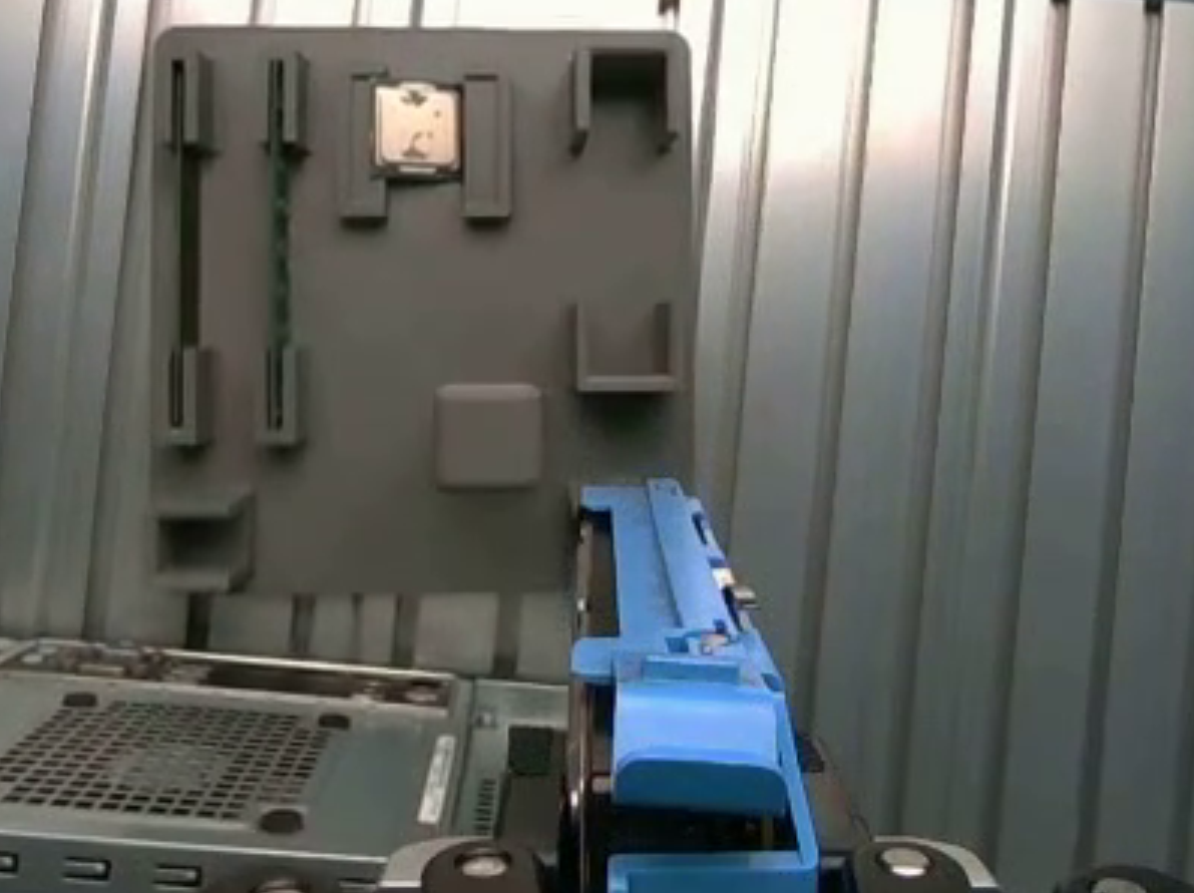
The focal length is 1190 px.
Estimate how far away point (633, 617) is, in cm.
15.9
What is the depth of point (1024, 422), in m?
0.482
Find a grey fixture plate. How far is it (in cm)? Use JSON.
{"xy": [422, 305], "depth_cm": 45.9}
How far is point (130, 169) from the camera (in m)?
0.462
